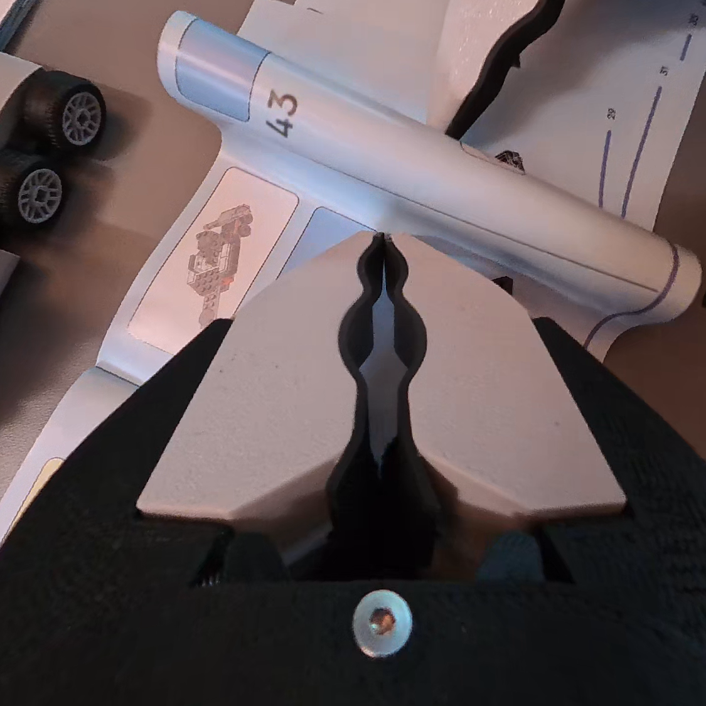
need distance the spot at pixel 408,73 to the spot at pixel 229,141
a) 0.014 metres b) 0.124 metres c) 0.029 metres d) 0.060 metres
d
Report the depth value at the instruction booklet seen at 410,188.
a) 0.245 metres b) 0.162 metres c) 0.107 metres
c
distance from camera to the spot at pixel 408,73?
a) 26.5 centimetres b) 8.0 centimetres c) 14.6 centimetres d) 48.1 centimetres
c
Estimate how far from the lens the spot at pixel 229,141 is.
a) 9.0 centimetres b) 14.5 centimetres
b
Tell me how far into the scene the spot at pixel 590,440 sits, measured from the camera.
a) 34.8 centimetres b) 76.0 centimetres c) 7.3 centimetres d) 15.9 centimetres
c
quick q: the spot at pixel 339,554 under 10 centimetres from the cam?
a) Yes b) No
b
